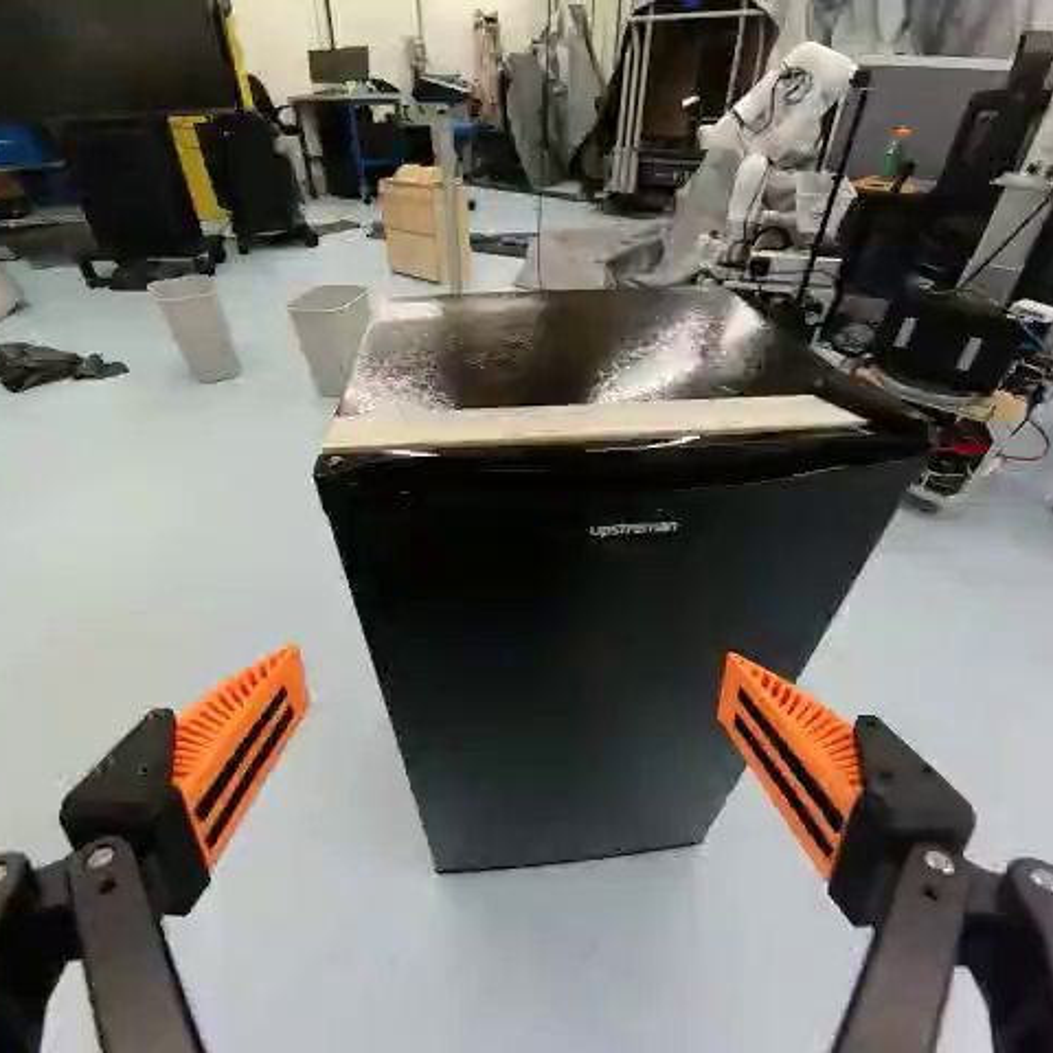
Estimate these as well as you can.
Question: 84 cm wide hole, the small black fridge located at x=608, y=637 pass or not
True or false?
Answer: true

Question: Give me a length estimate for the small black fridge located at x=608, y=637.
Answer: It comes to about 87 cm.

Question: Work out how far the dark cloth located at x=47, y=369 is from the camera's viewpoint.
Answer: About 241 cm.

